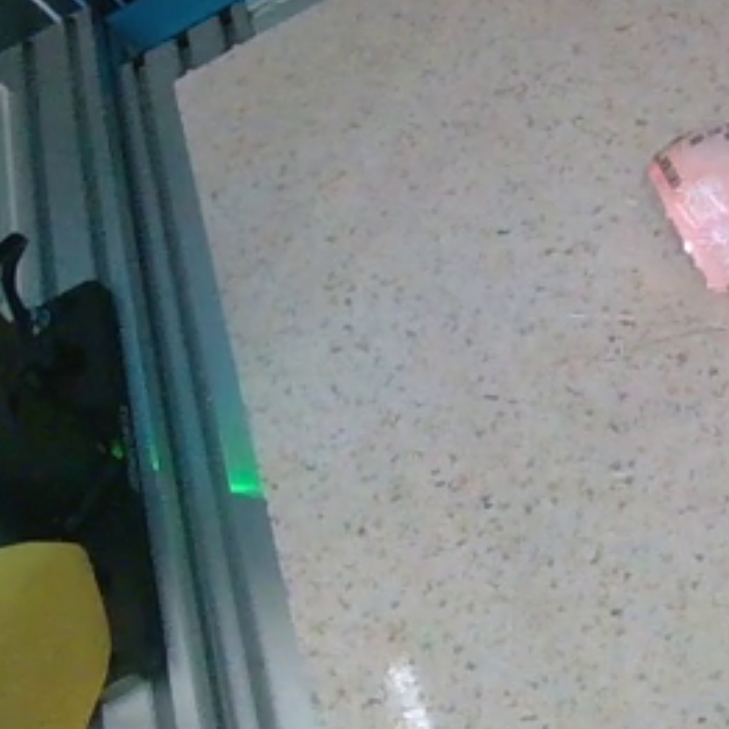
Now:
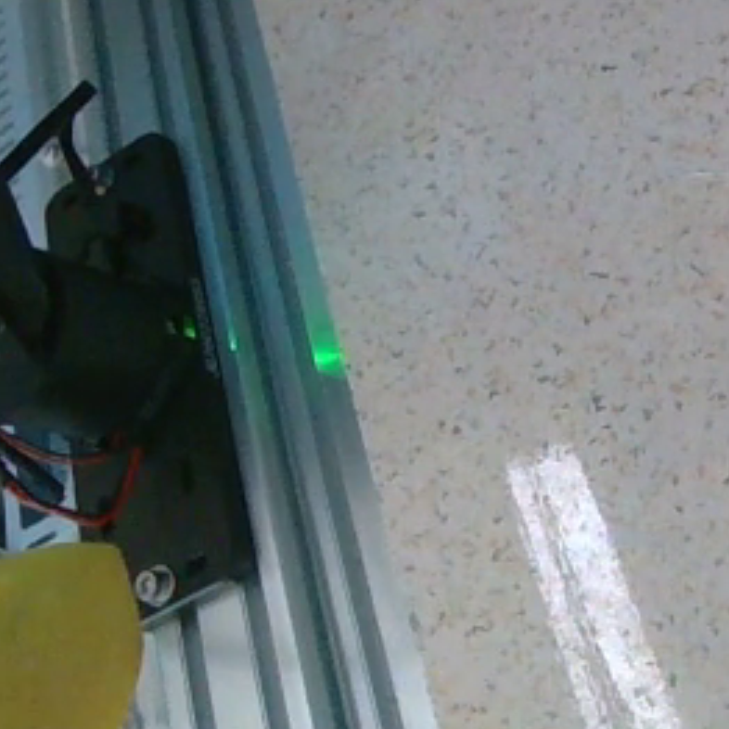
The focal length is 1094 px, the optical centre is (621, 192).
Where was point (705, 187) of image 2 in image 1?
[580, 326]
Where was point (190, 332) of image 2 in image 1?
[117, 453]
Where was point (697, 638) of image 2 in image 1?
[565, 693]
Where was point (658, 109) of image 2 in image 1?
[543, 265]
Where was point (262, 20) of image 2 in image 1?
[200, 189]
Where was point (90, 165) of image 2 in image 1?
[29, 307]
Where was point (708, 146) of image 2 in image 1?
[583, 293]
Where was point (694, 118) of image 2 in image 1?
[572, 271]
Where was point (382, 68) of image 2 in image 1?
[308, 230]
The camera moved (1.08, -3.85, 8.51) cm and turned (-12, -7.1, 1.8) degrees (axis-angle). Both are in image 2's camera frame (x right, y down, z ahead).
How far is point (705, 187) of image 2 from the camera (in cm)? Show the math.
Same point in image 1: (580, 326)
Lens distortion: small
Without the rotation = (580, 326) rotated by (12, 7.1, -1.8) degrees = (717, 95)
Disparity in y = 95 - 187 = -92 px
Pixels from centre = 95 - 192 = -97 px
Depth = (focal length × move down - pixels from centre × move ahead) / disparity = (1094 × (-3.85) - (-97) × 8.51) / (-92) = (-4211.9 - (-825.47)) / (-92) = -3386.43 / (-92) = 36.8 cm
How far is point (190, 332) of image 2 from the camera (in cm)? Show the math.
Same point in image 1: (117, 453)
Lens distortion: small
Without the rotation = (117, 453) rotated by (12, 7.1, -1.8) degrees = (289, 225)
Disparity in y = 225 - 332 = -107 px
Pixels from centre = 225 - 192 = 33 px
Depth = (focal length × move down - pixels from centre × move ahead) / disparity = (1094 × (-3.85) - 33 × 8.51) / (-107) = (-4211.9 - 280.83) / (-107) = -4492.73 / (-107) = 42.0 cm
